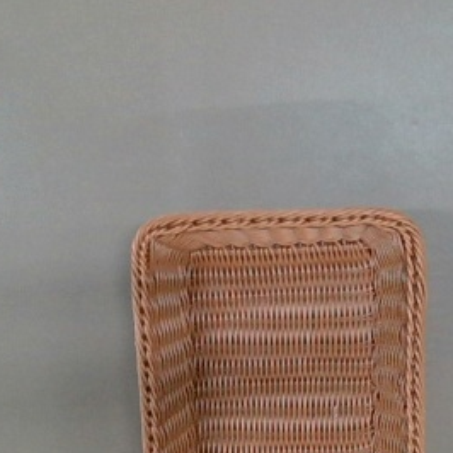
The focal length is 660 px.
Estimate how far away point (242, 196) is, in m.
0.602
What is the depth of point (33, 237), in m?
0.614
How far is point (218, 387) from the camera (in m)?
0.628
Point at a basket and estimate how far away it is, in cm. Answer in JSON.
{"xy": [281, 401], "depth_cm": 62.9}
